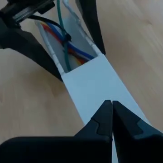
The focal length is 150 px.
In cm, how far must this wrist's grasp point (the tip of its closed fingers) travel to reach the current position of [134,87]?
9.5

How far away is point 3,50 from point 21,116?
0.12 meters

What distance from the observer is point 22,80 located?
234 millimetres

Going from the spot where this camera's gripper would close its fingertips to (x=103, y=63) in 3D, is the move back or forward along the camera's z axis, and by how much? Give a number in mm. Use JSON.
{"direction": "forward", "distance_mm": 48}

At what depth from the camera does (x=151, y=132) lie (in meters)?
0.06

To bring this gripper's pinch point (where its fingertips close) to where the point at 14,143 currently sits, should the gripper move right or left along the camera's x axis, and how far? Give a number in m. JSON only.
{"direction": "left", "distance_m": 0.038}

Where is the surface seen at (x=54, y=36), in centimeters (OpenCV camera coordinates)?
(-3.7, -6.1, 20.4)

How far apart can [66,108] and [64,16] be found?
14.1cm

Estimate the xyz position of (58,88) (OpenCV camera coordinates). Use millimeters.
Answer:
(-33, 10, 215)

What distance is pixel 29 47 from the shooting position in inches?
6.45

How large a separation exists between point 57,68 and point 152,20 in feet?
0.54

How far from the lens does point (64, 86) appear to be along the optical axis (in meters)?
0.21

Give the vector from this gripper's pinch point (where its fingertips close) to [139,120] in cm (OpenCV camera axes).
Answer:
(0.7, 0.0, -3.7)

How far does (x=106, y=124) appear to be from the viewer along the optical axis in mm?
68

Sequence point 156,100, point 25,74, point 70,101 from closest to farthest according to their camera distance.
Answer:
1. point 156,100
2. point 70,101
3. point 25,74

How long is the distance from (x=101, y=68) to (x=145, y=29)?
118mm

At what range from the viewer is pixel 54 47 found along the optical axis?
0.20 meters

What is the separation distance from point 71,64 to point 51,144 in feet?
0.53

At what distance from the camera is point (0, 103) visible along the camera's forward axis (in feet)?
0.75

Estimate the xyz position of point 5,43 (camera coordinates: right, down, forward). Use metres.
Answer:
(-0.077, -0.039, 0.157)

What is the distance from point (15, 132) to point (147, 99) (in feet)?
0.59

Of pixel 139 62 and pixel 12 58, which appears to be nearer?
pixel 139 62

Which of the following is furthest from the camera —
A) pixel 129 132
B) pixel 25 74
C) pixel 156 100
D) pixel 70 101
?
pixel 25 74

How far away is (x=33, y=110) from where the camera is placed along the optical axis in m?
0.21

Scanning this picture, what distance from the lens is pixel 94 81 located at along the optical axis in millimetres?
150

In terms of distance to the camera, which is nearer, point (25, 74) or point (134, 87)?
point (134, 87)

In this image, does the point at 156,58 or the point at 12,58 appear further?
the point at 12,58
